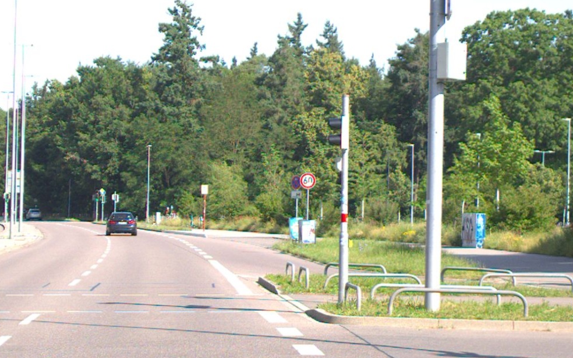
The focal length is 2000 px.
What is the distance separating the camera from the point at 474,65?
92.3ft

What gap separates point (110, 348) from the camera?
21.6 meters

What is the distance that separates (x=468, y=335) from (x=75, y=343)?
16.9 ft

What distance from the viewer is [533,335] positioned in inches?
984

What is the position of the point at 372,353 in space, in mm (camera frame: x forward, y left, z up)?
(21200, -913, -1836)

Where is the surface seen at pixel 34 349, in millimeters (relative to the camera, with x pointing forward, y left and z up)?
(21178, 2687, -1810)

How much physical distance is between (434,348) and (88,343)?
3.87 meters

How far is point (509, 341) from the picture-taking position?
77.9 ft

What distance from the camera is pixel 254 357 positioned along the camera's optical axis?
20.4 metres

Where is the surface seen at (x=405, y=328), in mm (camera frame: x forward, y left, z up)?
(25412, -1515, -1889)

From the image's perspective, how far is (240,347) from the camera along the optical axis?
857 inches

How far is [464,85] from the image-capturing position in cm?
2825

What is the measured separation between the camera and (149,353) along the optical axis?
68.3 feet

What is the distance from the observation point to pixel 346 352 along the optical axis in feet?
69.8
